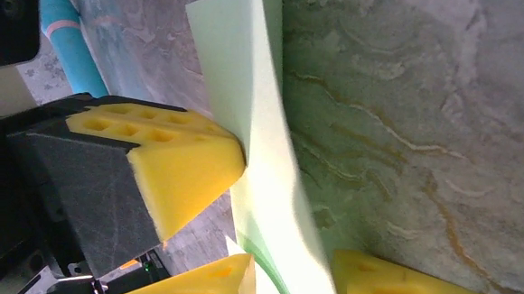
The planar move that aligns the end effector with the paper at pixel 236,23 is 18 mm left and 56 mm up.
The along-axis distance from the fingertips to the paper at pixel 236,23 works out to 46 mm.
